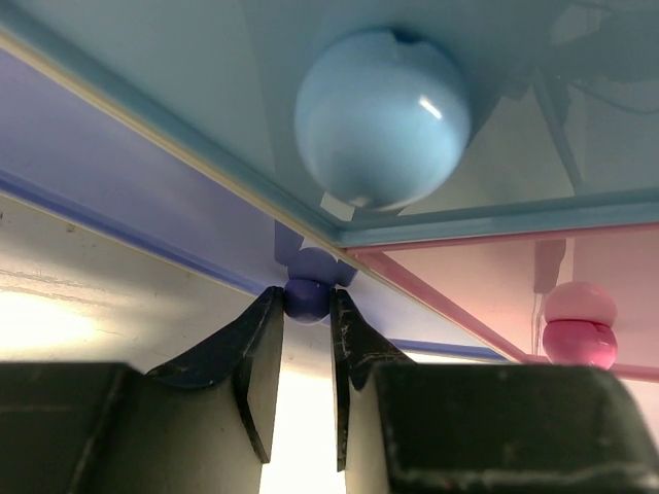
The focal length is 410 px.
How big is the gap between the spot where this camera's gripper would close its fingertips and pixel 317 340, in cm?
6.2

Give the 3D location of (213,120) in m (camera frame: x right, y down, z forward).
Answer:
(-0.022, -0.026, 0.080)

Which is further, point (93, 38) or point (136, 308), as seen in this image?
point (136, 308)

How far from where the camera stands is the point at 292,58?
6.3 centimetres

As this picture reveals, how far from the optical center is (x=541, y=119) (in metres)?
0.066

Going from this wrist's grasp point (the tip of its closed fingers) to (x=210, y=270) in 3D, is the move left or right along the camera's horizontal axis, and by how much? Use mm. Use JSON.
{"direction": "left", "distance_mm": 39}

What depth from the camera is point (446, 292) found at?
0.135 metres

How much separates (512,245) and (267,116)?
0.219 ft

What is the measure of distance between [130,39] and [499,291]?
0.387ft

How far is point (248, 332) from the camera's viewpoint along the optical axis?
0.102 meters

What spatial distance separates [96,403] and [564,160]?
8.2cm

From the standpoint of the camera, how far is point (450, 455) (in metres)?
0.035

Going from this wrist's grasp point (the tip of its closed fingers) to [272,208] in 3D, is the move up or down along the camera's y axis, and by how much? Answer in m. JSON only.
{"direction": "up", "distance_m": 0.027}

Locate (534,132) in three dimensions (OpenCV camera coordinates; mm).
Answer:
(37, -20, 69)

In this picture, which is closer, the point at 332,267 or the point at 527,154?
the point at 527,154

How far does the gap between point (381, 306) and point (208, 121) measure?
0.350 ft

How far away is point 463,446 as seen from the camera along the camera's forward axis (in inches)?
1.34

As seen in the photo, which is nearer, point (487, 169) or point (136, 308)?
point (487, 169)

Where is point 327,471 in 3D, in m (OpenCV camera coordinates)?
(0.003, 0.115, 0.209)

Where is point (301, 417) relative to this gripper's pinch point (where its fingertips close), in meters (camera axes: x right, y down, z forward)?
(-0.005, 0.065, 0.048)

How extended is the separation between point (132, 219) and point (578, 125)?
0.404ft

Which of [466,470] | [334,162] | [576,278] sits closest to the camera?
[466,470]

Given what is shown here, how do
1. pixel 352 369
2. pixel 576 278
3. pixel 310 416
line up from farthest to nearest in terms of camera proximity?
pixel 310 416
pixel 576 278
pixel 352 369

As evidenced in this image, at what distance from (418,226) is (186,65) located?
64 millimetres

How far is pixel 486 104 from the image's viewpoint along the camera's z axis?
65 mm

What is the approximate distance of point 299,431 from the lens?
196 mm

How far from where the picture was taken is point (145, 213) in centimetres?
12.5
